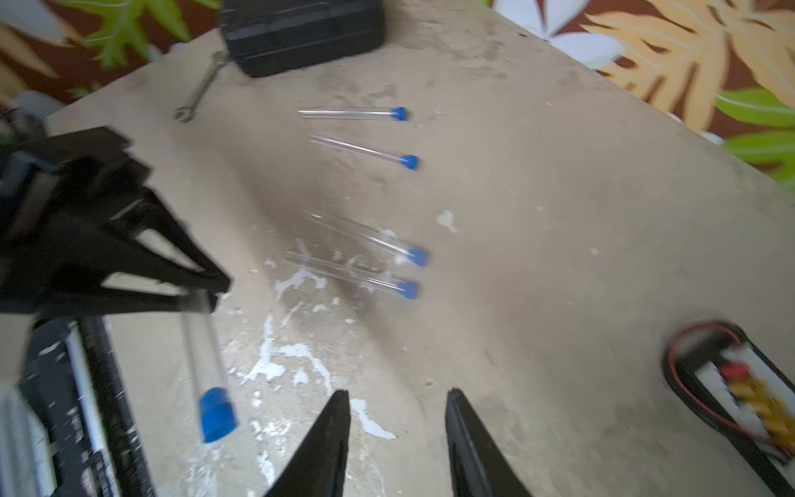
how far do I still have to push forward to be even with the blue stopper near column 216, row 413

2.5 cm

